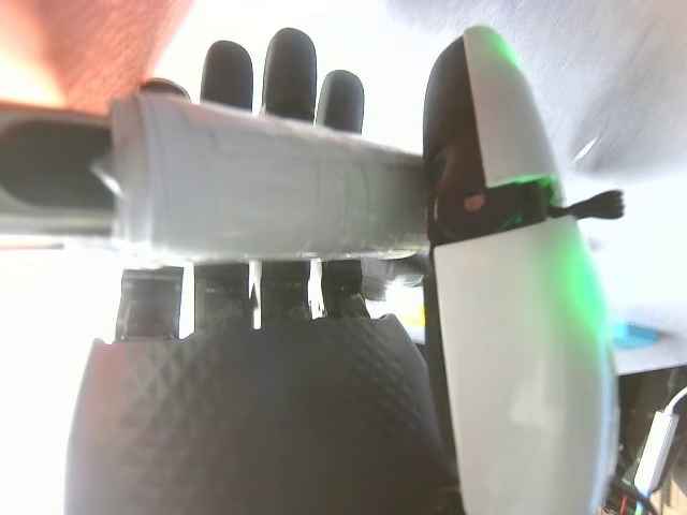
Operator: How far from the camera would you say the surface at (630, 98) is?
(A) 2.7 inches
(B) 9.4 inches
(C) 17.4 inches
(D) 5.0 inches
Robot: D
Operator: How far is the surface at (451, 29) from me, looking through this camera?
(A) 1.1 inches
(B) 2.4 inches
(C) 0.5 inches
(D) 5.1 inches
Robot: D
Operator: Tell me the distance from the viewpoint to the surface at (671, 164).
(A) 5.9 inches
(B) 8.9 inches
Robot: A
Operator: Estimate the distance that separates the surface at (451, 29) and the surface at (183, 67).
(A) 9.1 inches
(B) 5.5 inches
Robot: B
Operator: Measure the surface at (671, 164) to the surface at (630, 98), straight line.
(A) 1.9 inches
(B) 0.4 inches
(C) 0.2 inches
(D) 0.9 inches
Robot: A
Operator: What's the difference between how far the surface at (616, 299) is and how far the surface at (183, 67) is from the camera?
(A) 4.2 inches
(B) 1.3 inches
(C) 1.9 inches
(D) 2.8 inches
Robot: A
